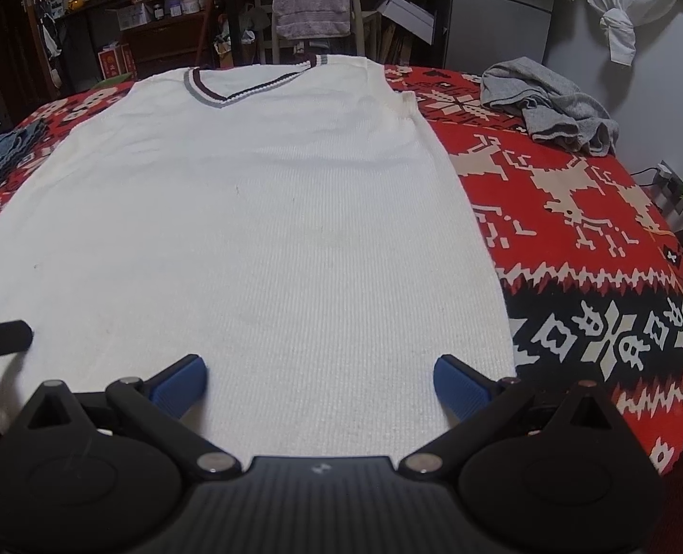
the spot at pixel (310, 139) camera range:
0.283 meters
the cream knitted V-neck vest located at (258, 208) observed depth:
0.222 meters
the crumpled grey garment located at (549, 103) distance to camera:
0.345 meters
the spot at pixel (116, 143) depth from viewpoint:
0.296 meters
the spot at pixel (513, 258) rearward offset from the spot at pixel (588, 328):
0.036 meters
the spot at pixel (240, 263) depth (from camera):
0.191 meters
